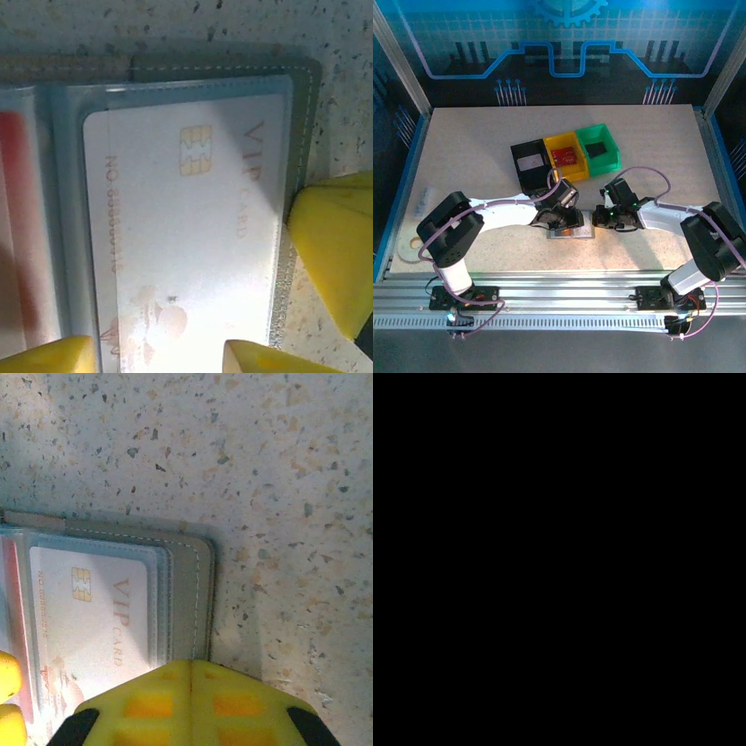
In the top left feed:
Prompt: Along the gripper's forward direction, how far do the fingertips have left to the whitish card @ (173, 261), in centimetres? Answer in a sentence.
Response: Ignoring sideways offset, the whitish card @ (173, 261) is ahead of the fingertips along the gripper's pointing direction by 1.9 cm.

